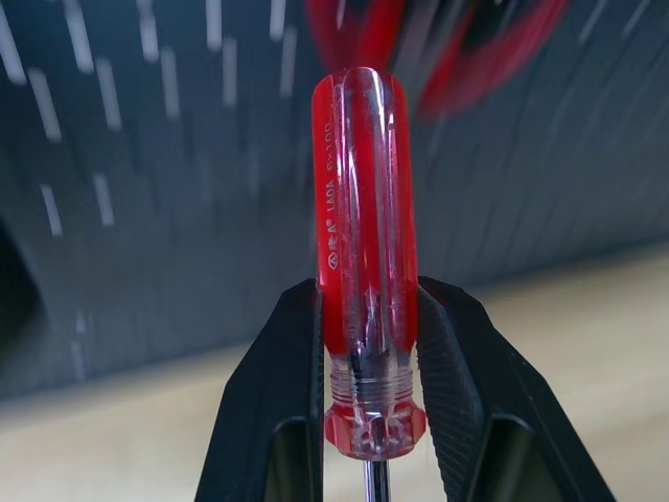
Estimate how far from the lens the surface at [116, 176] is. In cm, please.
The camera is 18 cm from the surface at [116, 176].

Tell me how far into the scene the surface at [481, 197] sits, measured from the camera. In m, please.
Depth: 0.24 m.

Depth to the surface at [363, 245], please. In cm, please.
It's about 9 cm away.

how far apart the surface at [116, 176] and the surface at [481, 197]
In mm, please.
I get 187 mm.

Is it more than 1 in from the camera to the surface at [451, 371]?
Yes.

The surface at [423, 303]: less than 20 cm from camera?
Yes.

